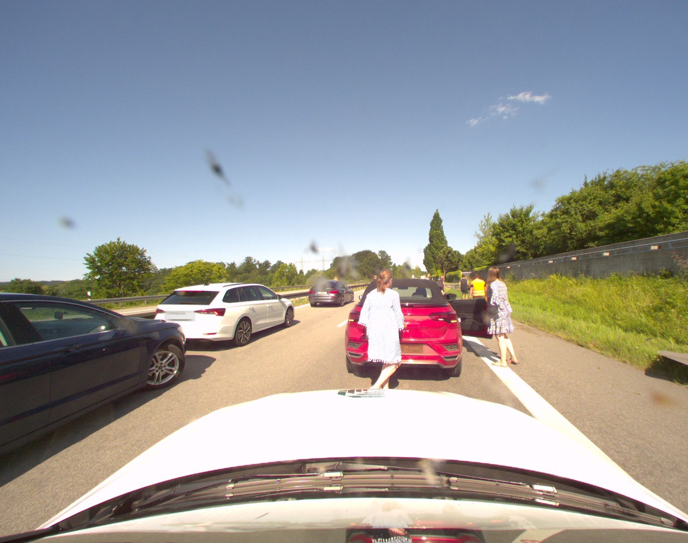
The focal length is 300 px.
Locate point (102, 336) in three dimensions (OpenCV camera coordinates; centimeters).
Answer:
(-266, 71, 339)

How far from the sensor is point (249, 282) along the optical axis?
783cm

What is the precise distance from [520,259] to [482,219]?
47.0ft

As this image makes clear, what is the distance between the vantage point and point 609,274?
41.0 feet

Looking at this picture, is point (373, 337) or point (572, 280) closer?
point (373, 337)

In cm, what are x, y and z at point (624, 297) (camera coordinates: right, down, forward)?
(967, 90, 969)

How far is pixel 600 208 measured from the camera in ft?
50.0

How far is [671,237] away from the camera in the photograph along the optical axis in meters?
9.48

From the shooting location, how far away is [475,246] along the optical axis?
160 feet

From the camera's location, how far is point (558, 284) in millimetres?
14857

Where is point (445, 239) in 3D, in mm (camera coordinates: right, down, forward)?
(21028, -6462, 59691)

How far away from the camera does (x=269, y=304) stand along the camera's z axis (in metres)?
8.22

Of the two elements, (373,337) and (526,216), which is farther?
(526,216)

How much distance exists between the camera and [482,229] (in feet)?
125

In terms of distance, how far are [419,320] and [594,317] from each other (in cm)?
930

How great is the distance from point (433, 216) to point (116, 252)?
5170cm

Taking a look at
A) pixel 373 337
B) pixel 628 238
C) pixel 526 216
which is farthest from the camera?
pixel 526 216

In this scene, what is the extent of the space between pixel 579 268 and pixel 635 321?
8.21m

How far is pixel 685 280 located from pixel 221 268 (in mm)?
46658

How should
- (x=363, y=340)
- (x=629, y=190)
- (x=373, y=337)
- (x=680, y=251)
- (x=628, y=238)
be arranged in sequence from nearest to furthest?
(x=373, y=337) → (x=363, y=340) → (x=680, y=251) → (x=628, y=238) → (x=629, y=190)

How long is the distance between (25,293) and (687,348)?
11001 mm

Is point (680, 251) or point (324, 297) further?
point (324, 297)

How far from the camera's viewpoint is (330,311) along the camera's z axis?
14.0m
